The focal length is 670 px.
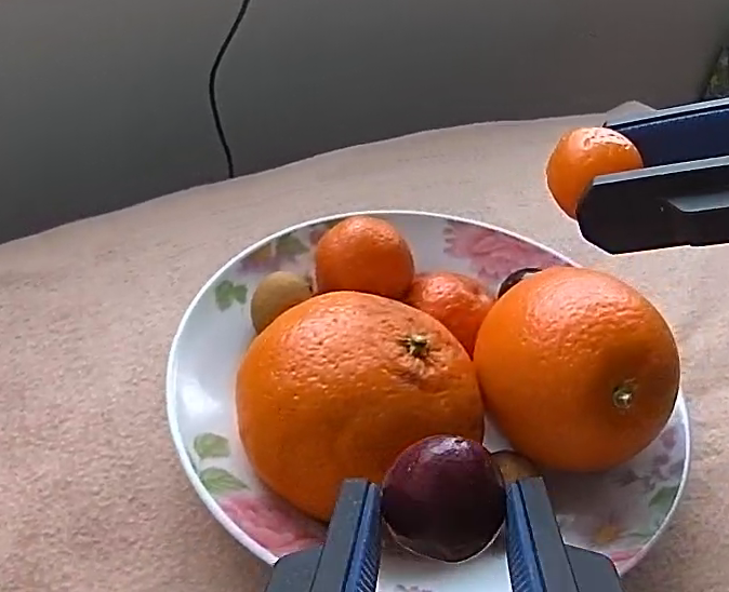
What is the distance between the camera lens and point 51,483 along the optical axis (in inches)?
7.87

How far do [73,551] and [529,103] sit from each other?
1.940 feet

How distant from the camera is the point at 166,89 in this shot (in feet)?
1.409

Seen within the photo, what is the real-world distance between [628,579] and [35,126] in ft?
1.367

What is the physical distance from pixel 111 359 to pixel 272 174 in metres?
0.151

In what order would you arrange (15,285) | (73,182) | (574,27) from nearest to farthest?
(15,285) < (73,182) < (574,27)

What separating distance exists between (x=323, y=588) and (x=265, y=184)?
0.282 meters

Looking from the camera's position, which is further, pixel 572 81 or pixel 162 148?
pixel 572 81

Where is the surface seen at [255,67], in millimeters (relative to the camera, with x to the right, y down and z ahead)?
(-81, -165, 458)

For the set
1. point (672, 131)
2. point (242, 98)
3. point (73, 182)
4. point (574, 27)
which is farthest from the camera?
point (574, 27)

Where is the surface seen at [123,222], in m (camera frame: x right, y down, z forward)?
(-0.119, -0.037, 0.311)

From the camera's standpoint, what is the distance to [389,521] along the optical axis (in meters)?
0.119

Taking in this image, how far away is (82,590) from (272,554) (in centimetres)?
6.8

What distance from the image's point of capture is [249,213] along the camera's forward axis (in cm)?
32.4

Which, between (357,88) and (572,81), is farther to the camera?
(572,81)

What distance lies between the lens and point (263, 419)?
0.570ft

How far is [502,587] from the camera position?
0.165 metres

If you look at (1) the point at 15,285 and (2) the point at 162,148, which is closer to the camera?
(1) the point at 15,285

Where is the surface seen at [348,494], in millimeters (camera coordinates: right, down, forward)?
(-3, 35, 114)

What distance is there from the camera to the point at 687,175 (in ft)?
0.407

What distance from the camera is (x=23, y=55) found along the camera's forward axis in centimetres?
35.9

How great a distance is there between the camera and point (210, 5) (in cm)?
41.0

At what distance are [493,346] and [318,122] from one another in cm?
36.7
